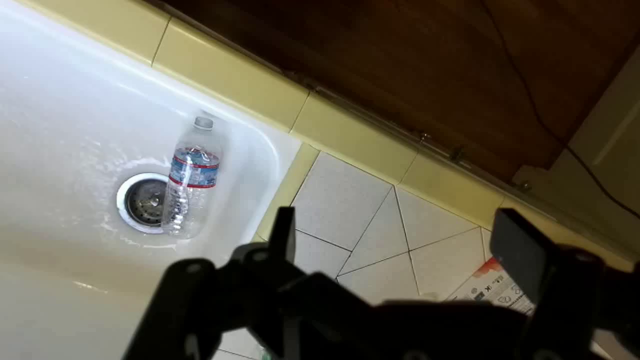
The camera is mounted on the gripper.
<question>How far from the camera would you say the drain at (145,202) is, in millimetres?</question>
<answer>617 mm.</answer>
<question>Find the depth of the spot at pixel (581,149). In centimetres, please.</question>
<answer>I'd say 155.4 cm.</answer>
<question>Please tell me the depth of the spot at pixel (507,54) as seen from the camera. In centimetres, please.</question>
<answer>143.6 cm.</answer>
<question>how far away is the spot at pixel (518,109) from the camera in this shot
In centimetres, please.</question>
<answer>It's roughly 152.8 cm from the lens.</answer>
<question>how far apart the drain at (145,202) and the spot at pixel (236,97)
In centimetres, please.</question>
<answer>Approximately 32.3 cm.</answer>
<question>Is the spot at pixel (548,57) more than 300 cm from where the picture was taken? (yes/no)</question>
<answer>no</answer>
